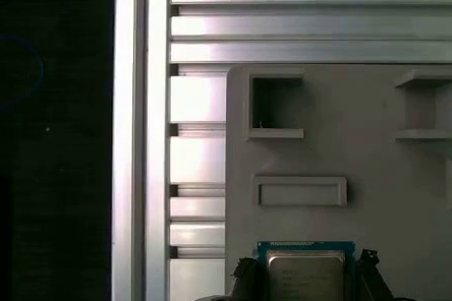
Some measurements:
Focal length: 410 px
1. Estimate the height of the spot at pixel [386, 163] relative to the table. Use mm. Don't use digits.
Zero millimetres
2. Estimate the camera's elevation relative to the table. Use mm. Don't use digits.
Two hundred sixty-three millimetres
